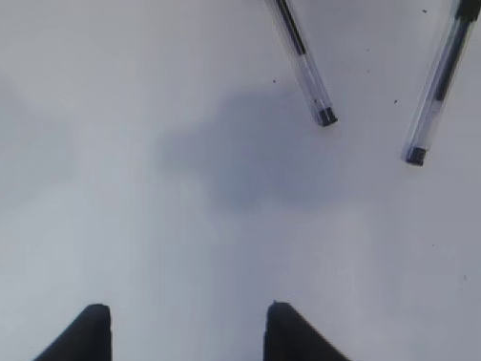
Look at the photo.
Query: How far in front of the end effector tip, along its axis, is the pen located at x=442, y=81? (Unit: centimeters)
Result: The pen located at x=442, y=81 is 17.2 centimeters ahead.
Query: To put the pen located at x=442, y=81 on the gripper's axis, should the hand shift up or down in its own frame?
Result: Go up.
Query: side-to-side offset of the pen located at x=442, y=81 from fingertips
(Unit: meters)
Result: 0.142 meters right.
